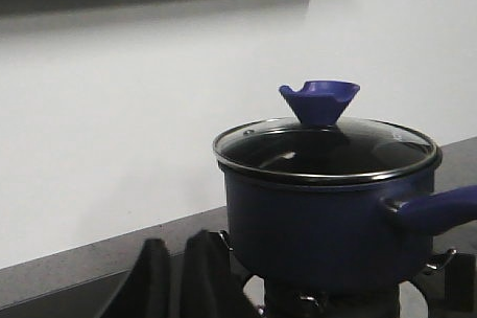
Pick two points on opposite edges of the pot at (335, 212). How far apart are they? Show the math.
Real size ~ 15.5 cm
Edges: (347, 83), (383, 288)
Apparent size = sqrt((383 - 347)**2 + (288 - 83)**2) = 208 px
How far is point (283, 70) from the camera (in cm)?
68.1
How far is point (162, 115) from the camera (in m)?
0.626
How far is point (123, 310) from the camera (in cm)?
8.0
